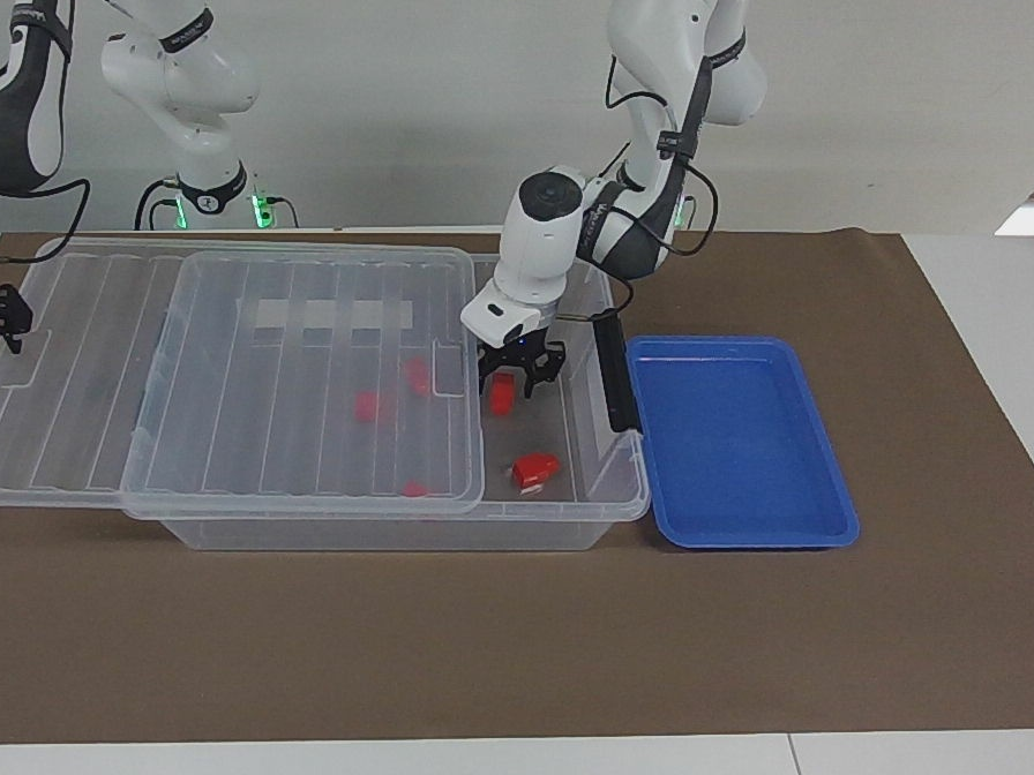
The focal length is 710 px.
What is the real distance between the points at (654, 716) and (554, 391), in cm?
44.7
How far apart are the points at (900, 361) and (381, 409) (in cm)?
84.3
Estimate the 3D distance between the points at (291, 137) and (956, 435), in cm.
153.3
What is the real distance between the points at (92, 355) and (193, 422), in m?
0.164
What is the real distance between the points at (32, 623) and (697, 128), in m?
0.965
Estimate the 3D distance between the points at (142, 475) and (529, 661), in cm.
49.1
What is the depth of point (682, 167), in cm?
79.4
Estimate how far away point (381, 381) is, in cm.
85.1
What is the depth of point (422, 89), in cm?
170.6
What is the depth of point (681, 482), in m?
0.968
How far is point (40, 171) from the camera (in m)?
0.680
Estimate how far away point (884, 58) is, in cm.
169.0
